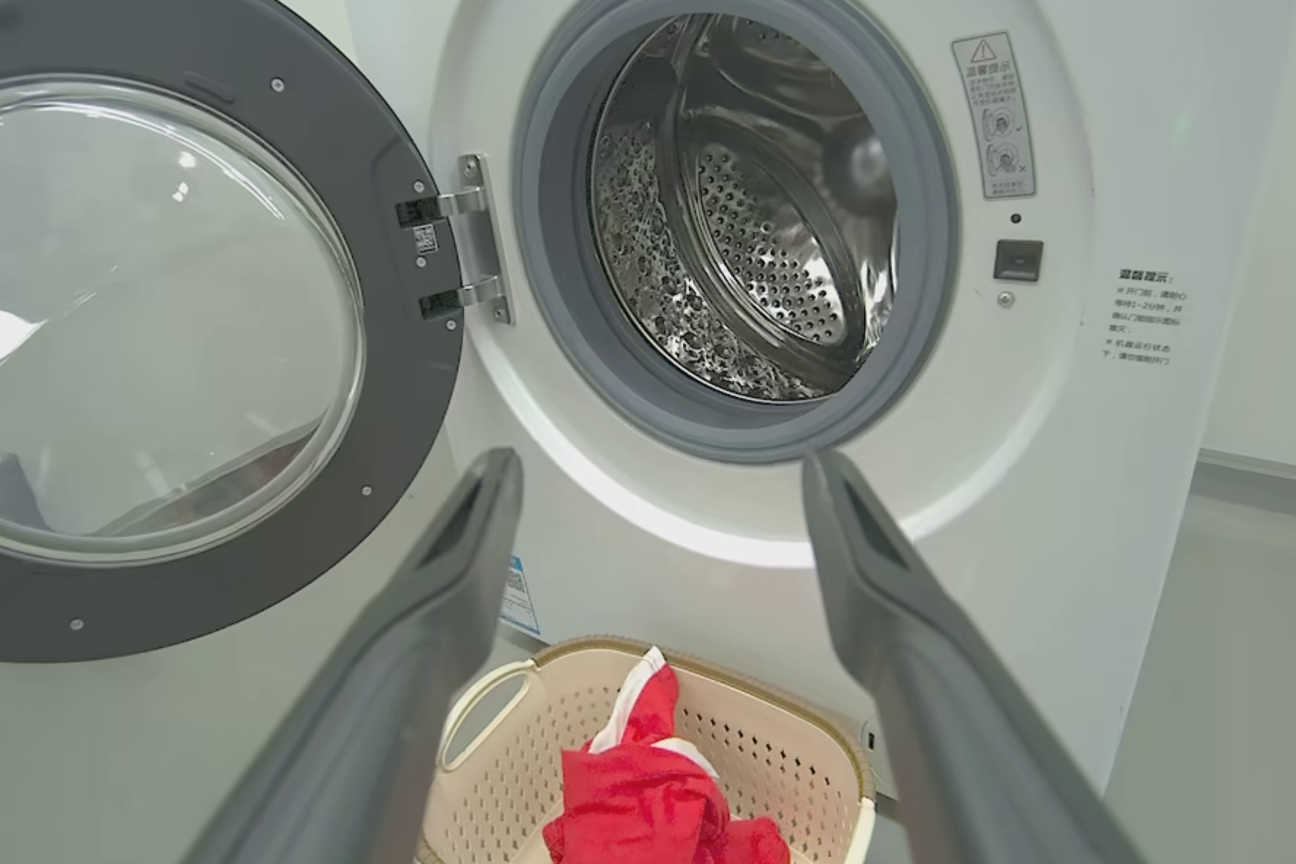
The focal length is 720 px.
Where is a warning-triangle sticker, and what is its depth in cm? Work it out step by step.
Location: (994, 114)
Edge pixels: (979, 35), (1016, 198)
Size in the image = √((1016 - 979)² + (198 - 35)²) = 167 px
Real size ≈ 7.9 cm
Distance from the camera = focal length × real size / size in the image = 720 × 7.9 / 167 = 34.1 cm
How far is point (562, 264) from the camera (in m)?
0.562
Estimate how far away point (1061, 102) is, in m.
0.319
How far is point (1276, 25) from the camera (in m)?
0.261
